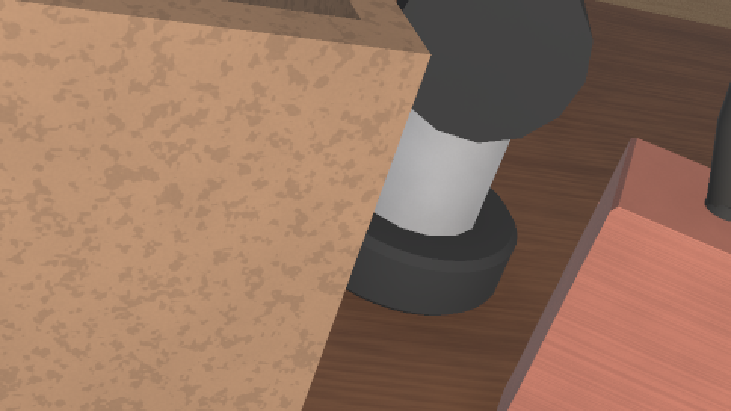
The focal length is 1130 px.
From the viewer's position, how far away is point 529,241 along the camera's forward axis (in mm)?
654

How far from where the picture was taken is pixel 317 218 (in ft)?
0.964

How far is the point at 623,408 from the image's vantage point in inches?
17.18

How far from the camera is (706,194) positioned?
16.95 inches

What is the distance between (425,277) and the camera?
54.5 cm

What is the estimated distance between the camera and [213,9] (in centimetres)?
25.9

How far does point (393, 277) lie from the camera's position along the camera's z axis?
54.6 centimetres
